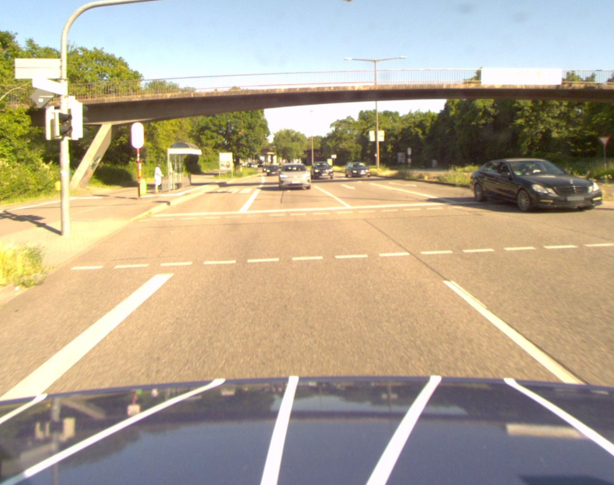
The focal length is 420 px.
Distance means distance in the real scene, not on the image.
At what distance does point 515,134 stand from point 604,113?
550 inches

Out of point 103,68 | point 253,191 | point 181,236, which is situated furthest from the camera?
point 103,68

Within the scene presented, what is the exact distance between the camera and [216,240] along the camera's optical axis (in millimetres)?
9605

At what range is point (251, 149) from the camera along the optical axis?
2225 inches

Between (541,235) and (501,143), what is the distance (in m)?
48.9

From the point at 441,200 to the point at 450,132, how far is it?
57.5m

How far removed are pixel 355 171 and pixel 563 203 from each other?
2890 centimetres

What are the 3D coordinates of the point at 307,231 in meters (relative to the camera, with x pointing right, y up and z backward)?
(0.01, 0.30, -10.35)

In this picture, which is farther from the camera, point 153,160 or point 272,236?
point 153,160

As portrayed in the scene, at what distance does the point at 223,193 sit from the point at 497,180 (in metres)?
15.7

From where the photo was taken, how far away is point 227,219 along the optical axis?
43.3ft

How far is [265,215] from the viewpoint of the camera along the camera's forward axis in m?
13.8

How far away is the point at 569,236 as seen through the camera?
872 centimetres

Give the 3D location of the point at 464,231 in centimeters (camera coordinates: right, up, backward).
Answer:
(354, 30, -969)

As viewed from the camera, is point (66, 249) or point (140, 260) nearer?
point (140, 260)

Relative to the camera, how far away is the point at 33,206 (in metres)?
18.0

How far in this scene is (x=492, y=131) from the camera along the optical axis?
57.0 meters

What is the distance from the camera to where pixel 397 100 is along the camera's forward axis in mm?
26712

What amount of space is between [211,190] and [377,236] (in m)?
20.0

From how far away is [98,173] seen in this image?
30.2 m

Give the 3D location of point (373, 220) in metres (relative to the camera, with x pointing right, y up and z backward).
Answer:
(1.83, 0.65, -11.80)

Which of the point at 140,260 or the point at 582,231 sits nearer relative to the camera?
the point at 140,260

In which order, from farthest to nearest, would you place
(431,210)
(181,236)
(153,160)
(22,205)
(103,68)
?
1. (153,160)
2. (103,68)
3. (22,205)
4. (431,210)
5. (181,236)
